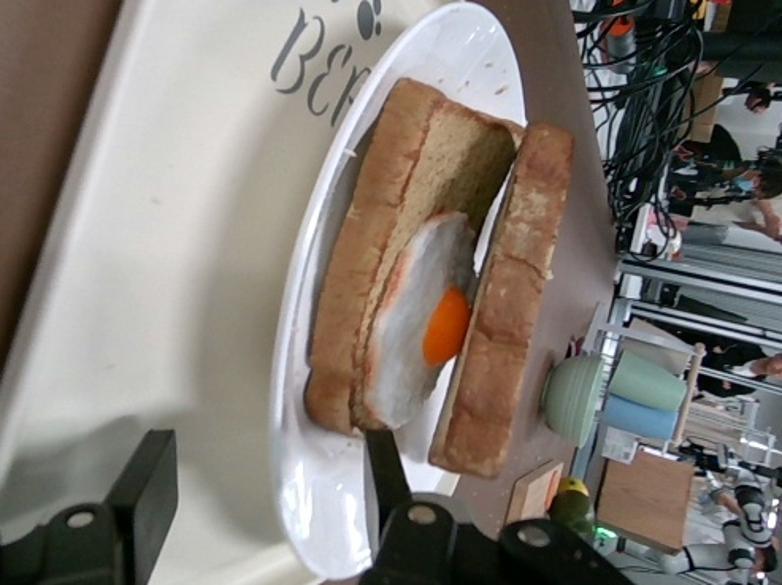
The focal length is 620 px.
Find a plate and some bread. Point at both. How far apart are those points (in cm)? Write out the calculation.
Plate: pixel (459, 51), depth ≈ 24.6 cm
Bread: pixel (473, 427), depth ≈ 19.3 cm
Offset in the image plane ≈ 13.4 cm
Depth offset = 24.6 − 19.3 = 5.3 cm
Total distance = √(offset in the image plane² + depth offset²) = √(13.4² + 5.3²) = 14.4 cm
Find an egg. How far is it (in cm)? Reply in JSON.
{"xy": [421, 324], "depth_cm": 23.8}
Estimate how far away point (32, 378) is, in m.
0.129
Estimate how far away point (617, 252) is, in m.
1.283
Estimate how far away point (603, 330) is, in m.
1.100
